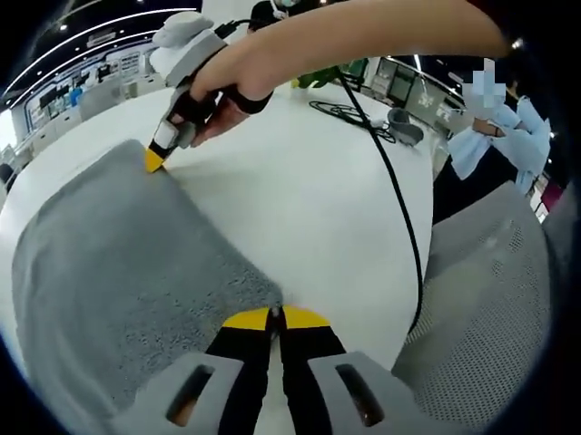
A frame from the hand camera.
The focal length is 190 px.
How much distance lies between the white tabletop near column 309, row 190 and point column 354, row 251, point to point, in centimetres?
~9.7 cm
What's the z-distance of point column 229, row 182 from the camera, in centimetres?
~23.0 cm
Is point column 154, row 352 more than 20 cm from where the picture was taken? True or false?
False
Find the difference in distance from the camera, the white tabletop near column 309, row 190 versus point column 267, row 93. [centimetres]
~9.5 cm
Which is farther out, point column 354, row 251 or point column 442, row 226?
Point column 442, row 226
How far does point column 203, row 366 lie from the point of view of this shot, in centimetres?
~5.1 cm
